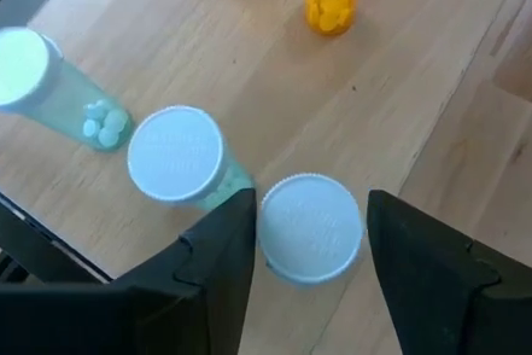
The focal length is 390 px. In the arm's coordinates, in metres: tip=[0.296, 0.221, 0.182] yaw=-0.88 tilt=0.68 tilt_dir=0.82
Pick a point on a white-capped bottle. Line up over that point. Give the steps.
White-capped bottle: pixel (309, 227)
Spot straight below the gripper: (319, 209)
Error right in the picture ≈ -0.002 m
Error up in the picture ≈ -0.007 m
Picture right, in the arm's axes = (cos(yaw), sin(yaw)) = (cos(-0.88), sin(-0.88)) = (0.637, -0.771)
Picture up, in the arm's axes = (-sin(yaw), cos(yaw)) = (0.771, 0.637)
Move = error right × picture right + error up × picture up = -0.002 × (0.637, -0.771) + (-0.007) × (0.771, 0.637) = (-0.007, -0.003) m
Target = tip + move = (0.296, 0.221) + (-0.007, -0.003) = (0.289, 0.218) m
Length of the move = √((-0.007)² + (-0.003)²) = 0.008 m
Lined up already (within 0.02 m)? 0.008 < 0.02, so yes
